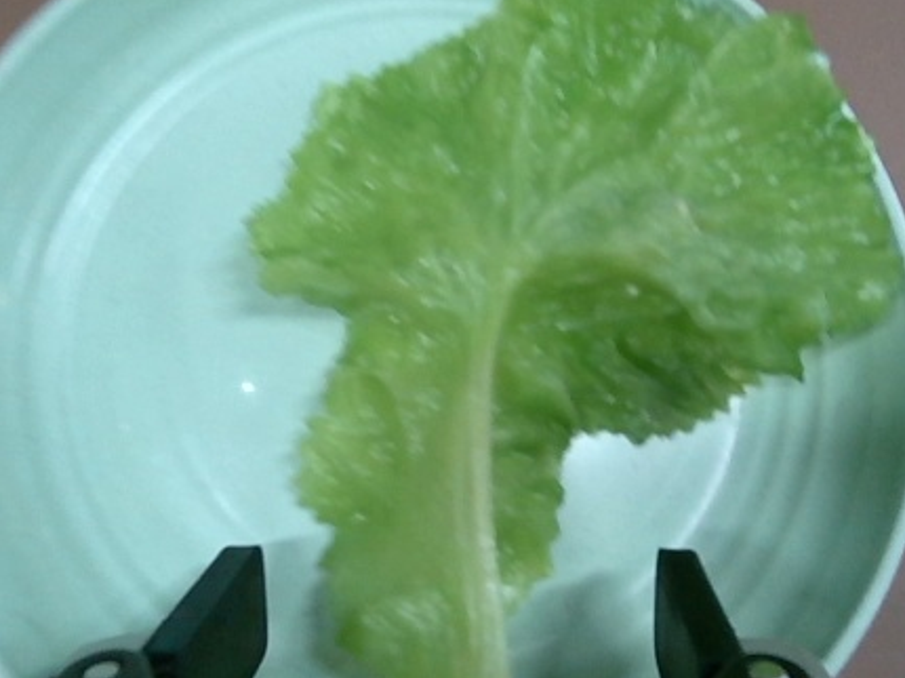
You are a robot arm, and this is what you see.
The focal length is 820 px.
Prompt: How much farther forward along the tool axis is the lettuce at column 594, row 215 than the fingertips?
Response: 0.7 cm

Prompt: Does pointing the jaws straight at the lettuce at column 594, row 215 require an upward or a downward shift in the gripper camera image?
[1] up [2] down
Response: 1

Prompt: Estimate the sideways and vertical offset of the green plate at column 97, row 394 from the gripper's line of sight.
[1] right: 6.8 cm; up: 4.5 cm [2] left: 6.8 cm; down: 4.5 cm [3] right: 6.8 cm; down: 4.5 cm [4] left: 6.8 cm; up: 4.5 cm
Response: 4

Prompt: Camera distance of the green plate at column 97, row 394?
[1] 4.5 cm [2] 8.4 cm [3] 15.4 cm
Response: 3

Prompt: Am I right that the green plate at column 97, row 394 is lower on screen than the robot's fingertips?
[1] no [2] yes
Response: 1

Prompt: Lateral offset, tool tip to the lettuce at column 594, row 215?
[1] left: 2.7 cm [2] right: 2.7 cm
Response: 2

